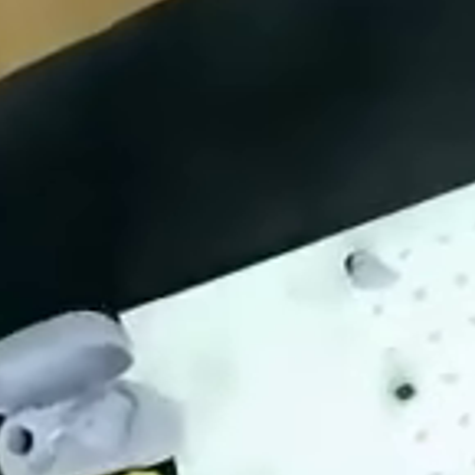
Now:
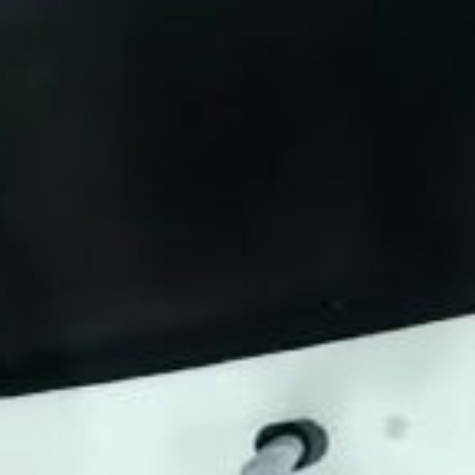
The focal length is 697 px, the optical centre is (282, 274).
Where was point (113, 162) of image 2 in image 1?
[230, 168]
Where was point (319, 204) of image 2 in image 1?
[346, 175]
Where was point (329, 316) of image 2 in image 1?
[359, 223]
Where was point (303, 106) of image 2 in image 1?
[331, 132]
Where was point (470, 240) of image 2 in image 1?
[419, 182]
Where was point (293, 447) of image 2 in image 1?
[362, 266]
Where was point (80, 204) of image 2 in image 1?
[213, 191]
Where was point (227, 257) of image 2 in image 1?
[304, 205]
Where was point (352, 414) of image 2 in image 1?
[380, 259]
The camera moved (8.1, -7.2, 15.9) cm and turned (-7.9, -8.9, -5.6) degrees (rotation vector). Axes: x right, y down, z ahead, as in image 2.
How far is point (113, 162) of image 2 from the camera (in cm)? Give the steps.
Same point in image 1: (230, 168)
Lens distortion: too large to triangulate
Depth by eye ~ 18.1 cm
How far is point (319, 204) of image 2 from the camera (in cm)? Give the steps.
Same point in image 1: (346, 175)
Lens distortion: small
Corrected for the turn = (346, 175) rotated by (7.9, 8.9, 5.6) degrees = (476, 83)
Shift in x = 476 - 319 = 157 px
Pixels from centre = 476 - 282 = 194 px
Depth = (focal length * move right - pixels from centre * move ahead) / shift = (697 * 8.1 - 194 * 15.9) / 157 = (5645.7 - 3084.6) / 157 = 2561.1 / 157 = 16.3 cm
